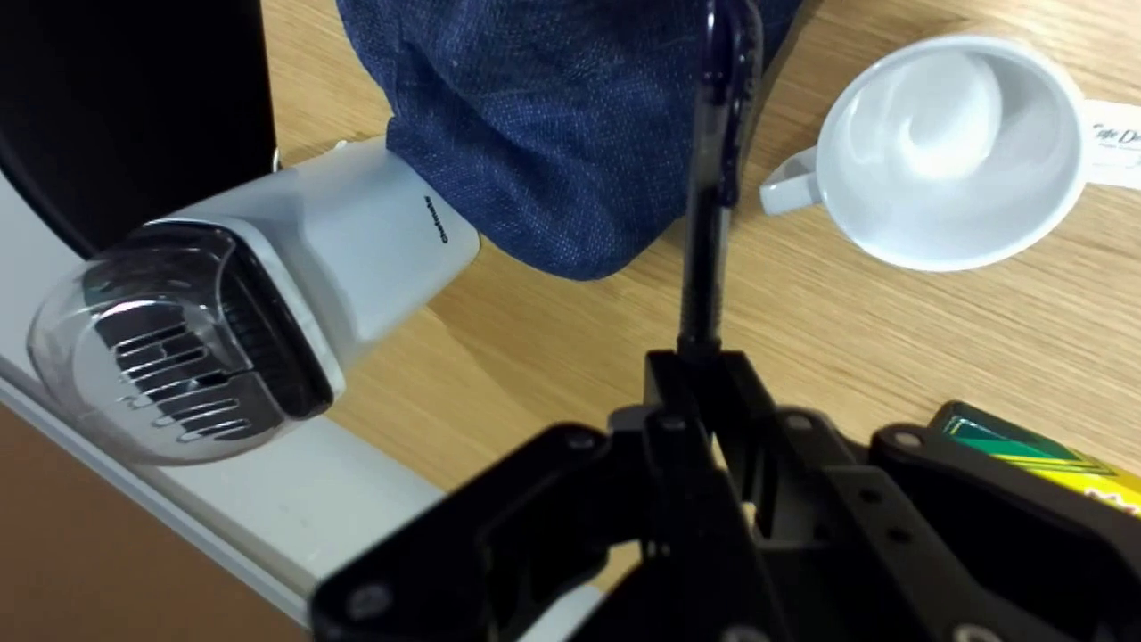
If I'm looking through this camera, how far away is the mug?
1: 313 millimeters
2: 189 millimeters
=> 1
Set the gripper width for the mug: how wide is it?
1: 94 millimeters
2: 50 millimeters
=> 1
the dark pen vs the blue cloth, which is further away
1: the blue cloth
2: the dark pen
=> 1
